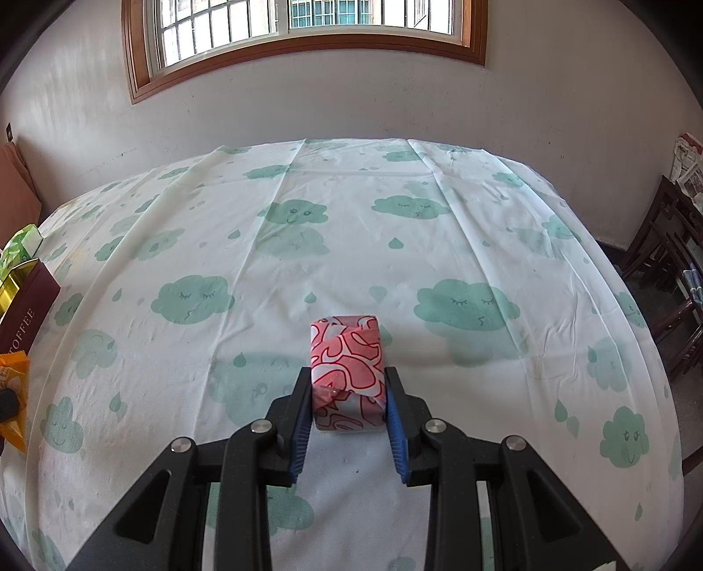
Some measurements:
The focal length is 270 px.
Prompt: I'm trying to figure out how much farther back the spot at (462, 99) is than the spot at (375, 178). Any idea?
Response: About 18.4 inches.

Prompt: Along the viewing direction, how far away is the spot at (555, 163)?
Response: Maybe 33.1 inches.

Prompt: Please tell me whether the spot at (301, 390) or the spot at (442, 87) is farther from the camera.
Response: The spot at (442, 87) is the farther one.

